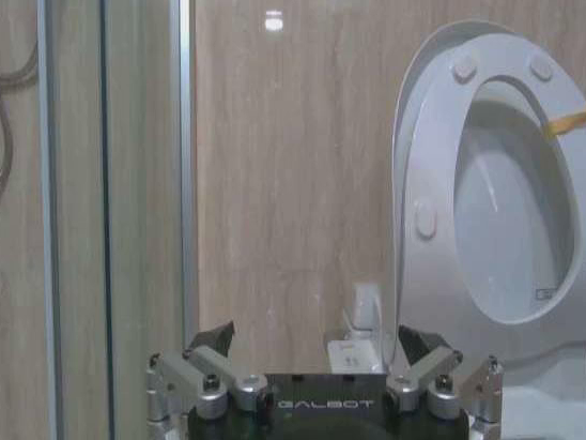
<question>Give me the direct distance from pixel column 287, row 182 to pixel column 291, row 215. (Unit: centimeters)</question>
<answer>6.4 cm</answer>
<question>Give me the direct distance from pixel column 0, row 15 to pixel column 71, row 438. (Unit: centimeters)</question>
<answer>80.8 cm</answer>
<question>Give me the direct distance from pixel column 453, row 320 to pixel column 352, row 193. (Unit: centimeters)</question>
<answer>41.5 cm</answer>
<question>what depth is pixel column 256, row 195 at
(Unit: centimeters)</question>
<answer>87.9 cm</answer>
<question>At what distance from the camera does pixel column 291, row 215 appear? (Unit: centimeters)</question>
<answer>88.5 cm</answer>
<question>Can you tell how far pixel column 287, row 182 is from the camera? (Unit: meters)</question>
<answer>0.886 m</answer>
